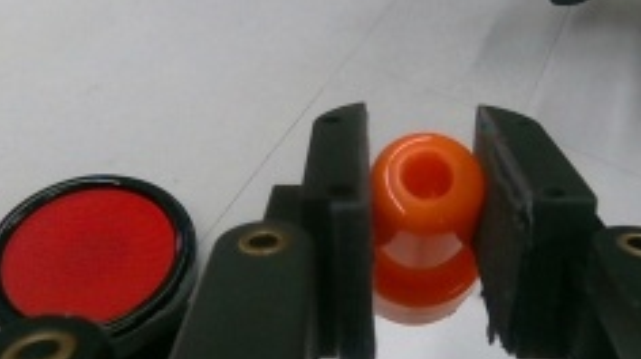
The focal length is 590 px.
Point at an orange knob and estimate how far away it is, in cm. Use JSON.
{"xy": [425, 169], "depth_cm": 10.5}
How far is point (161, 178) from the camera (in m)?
0.237
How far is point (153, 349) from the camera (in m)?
0.075
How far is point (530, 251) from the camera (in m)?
0.084
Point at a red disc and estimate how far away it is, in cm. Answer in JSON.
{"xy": [90, 248], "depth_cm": 20.0}
